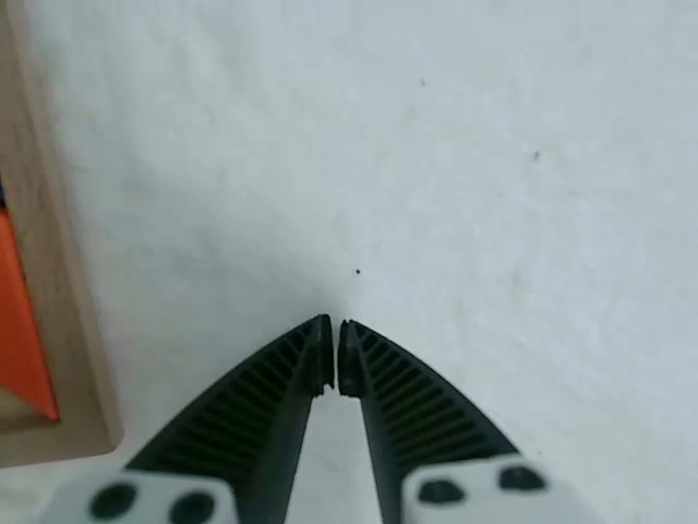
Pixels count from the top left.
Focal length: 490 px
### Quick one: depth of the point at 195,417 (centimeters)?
~9 cm.

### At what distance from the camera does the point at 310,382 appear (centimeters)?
~11 cm.

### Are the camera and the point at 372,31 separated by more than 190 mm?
No.

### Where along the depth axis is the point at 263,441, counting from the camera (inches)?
~3 in.

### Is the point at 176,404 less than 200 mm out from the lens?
Yes.

